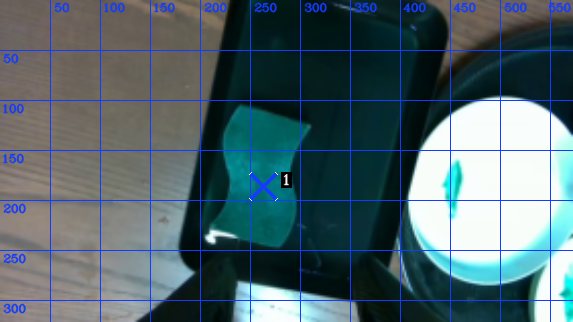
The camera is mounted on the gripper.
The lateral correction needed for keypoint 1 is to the left.
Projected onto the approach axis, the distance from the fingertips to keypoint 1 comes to 16 centimeters.
